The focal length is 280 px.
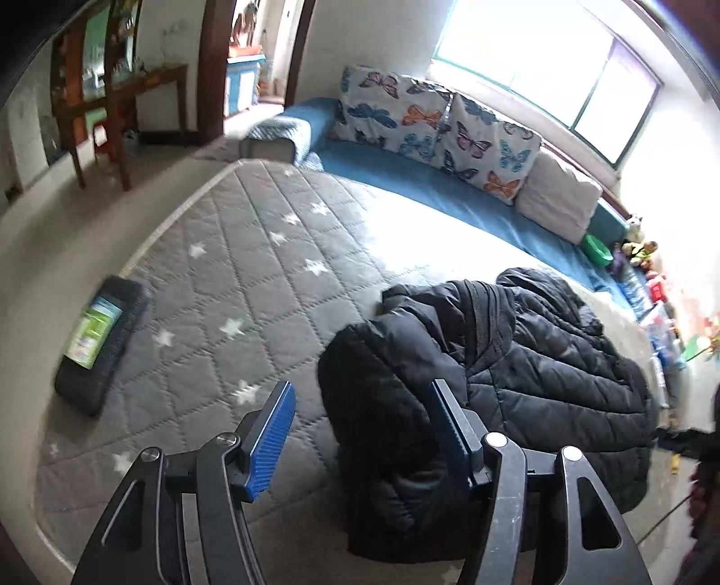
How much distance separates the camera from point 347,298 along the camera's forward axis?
14.17 inches

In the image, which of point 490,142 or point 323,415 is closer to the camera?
point 323,415

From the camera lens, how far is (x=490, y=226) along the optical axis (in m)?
1.372

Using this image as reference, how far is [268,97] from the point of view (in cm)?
290.3

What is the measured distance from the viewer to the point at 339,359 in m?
0.203

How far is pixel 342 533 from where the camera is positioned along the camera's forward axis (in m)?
0.195

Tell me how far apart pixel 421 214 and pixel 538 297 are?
0.318 m

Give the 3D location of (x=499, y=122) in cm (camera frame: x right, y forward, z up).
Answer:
(86.5, 128.4, 119.1)

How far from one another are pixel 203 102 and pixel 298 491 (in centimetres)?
274.3

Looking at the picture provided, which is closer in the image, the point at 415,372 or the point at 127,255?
the point at 415,372

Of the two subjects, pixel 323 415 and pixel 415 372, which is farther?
pixel 323 415

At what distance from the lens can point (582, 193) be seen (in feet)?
4.669

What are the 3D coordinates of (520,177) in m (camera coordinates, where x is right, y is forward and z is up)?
(1.065, 1.482, 0.911)

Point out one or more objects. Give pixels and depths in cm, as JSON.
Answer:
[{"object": "grey mattress", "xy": [233, 252], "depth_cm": 36.2}]

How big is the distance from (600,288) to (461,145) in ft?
4.428

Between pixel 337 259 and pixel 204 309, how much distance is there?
19.6cm

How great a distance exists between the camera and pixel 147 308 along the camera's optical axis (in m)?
0.280

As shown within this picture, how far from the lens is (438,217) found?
0.536 metres
